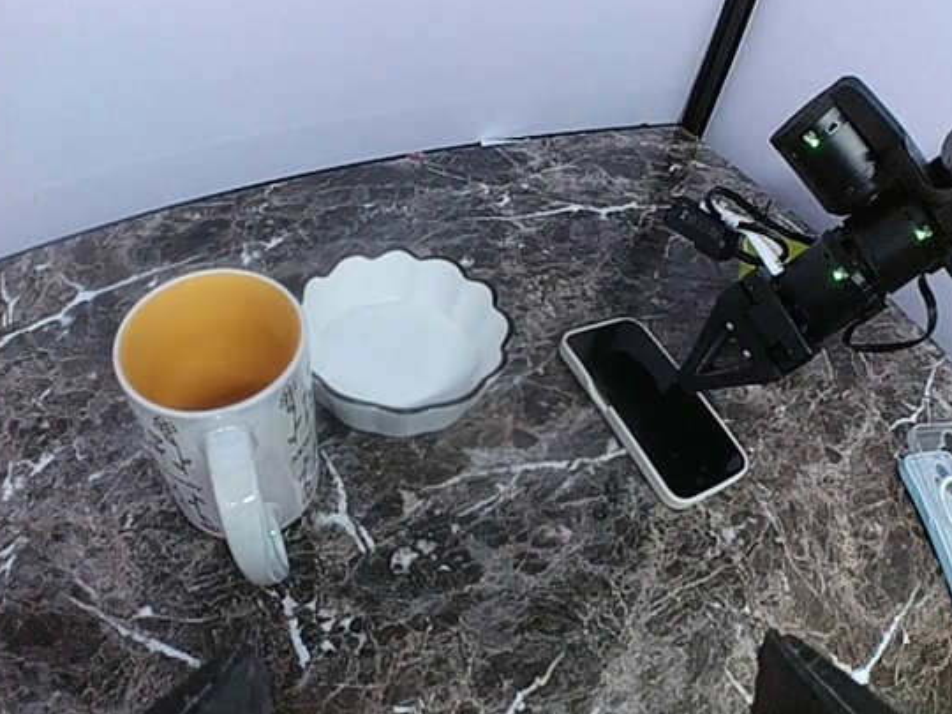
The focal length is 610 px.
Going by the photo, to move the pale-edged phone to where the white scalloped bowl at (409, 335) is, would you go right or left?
left
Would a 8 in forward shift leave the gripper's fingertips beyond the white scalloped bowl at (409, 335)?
no
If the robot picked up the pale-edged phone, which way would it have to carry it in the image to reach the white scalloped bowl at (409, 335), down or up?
up
